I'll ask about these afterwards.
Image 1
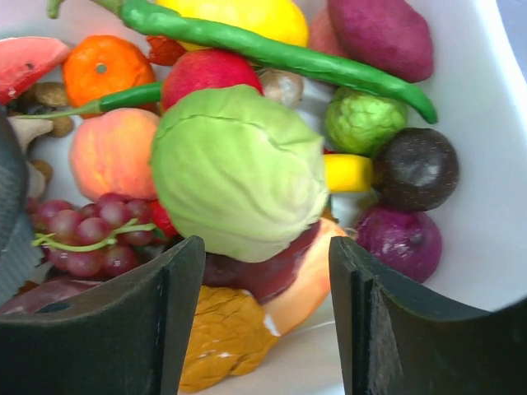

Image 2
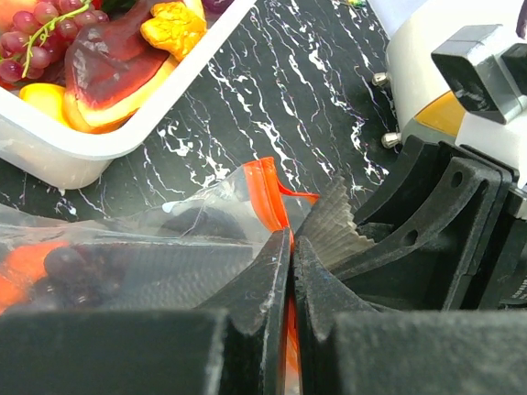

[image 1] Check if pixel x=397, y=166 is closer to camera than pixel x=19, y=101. Yes
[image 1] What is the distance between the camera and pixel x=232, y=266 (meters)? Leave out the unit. 0.22
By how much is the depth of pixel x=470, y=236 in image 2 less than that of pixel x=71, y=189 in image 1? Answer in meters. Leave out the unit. 0.14
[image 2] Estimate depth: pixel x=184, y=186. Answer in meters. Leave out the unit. 0.45
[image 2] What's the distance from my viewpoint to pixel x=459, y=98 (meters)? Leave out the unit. 0.20
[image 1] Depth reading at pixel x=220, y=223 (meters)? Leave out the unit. 0.17
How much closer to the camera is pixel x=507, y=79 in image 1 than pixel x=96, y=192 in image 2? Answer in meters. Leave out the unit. 0.20
